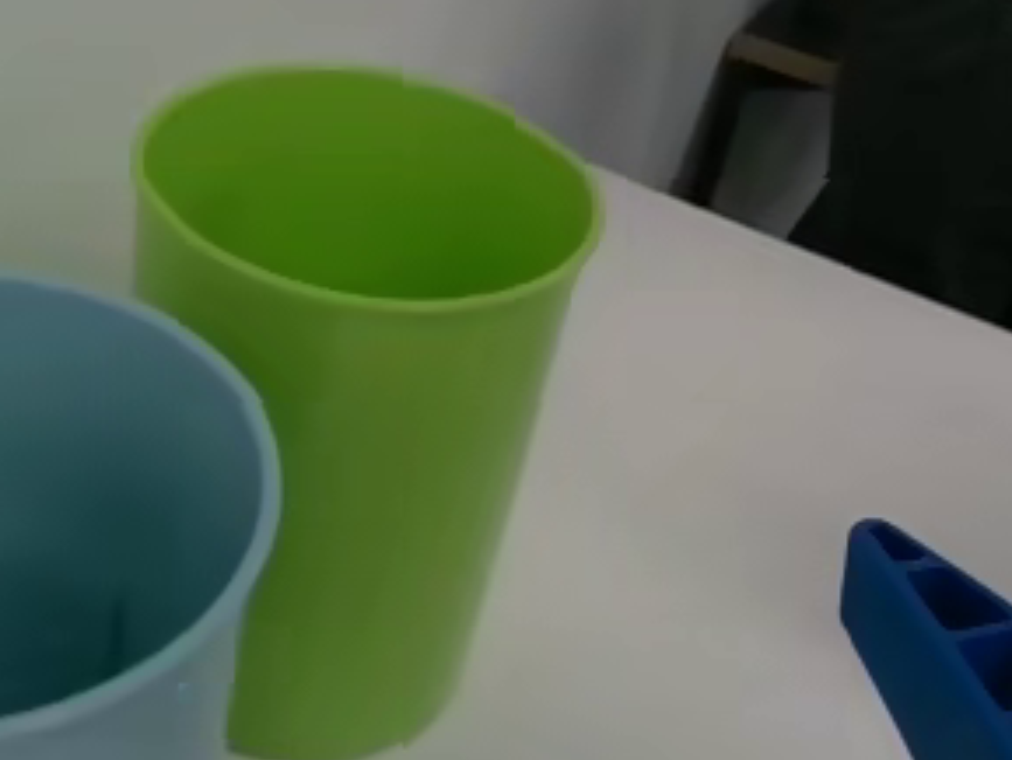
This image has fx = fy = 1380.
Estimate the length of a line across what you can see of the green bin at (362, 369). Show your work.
Physical size ≈ 26.6 cm
Opposite edges: (367, 71), (367, 754)
Size in pixels = 754 - 71 = 683 px
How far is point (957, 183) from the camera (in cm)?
109.2
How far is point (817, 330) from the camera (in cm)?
83.3
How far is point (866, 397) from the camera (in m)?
0.776
